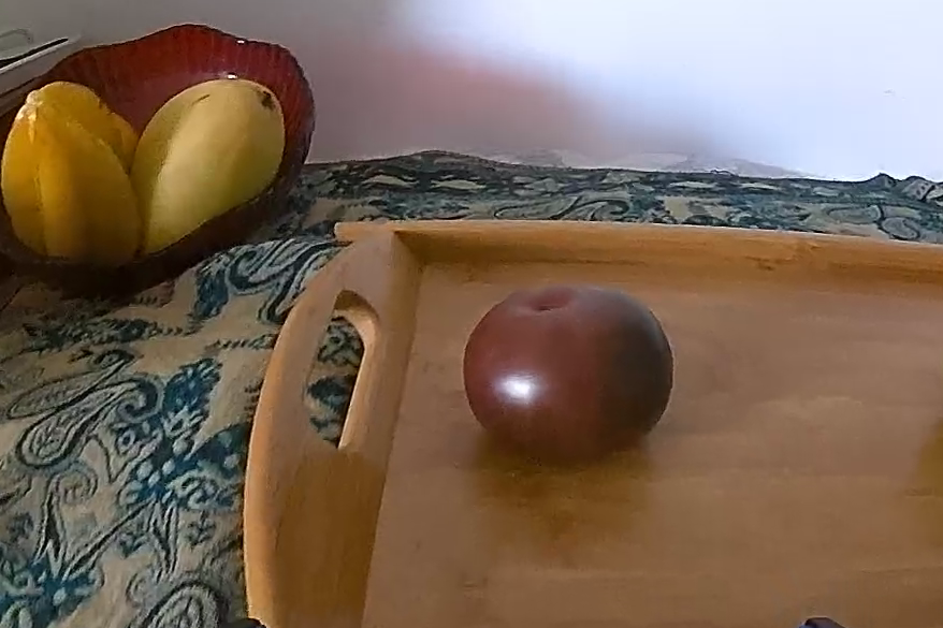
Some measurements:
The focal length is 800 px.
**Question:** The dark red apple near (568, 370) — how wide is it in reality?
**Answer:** Close to 6.5 centimeters.

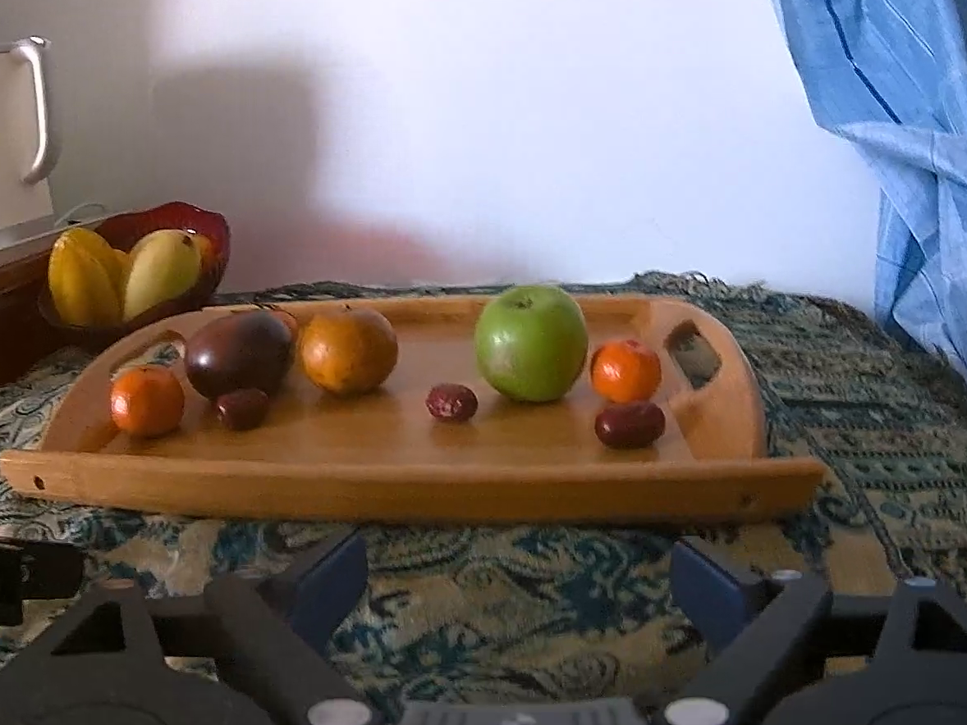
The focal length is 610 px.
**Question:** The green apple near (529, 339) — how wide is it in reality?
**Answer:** Close to 5.6 centimeters.

